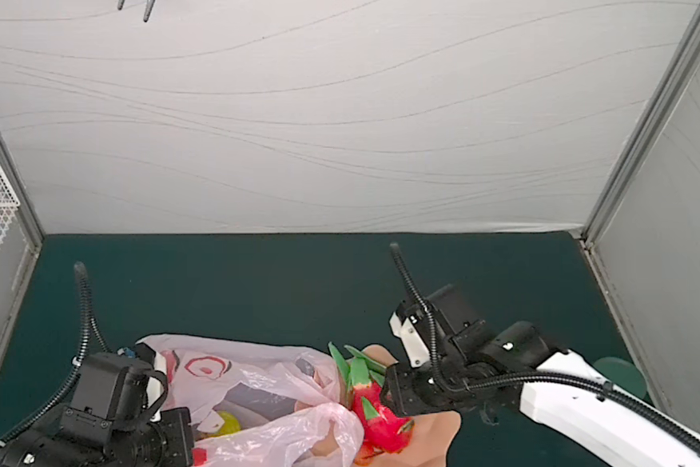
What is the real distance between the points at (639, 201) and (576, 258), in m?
0.160
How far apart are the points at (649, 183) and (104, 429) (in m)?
1.085
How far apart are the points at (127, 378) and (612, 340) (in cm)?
92.4
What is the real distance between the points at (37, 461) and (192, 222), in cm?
82.3
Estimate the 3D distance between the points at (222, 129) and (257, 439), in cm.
62.0
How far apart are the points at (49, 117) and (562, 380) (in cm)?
95.7
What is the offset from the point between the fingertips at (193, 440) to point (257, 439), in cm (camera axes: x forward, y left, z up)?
-2.9, -8.3, 0.9
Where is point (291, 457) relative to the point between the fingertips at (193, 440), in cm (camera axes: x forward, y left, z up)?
-4.1, -12.4, -1.0
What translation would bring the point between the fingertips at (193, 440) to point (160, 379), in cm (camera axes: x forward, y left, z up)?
-16.6, 0.5, 10.3
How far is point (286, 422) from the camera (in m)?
0.714
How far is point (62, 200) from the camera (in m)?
1.205
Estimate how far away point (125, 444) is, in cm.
58.2
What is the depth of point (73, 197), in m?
1.206
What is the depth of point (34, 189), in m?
1.192
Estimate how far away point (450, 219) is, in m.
1.246
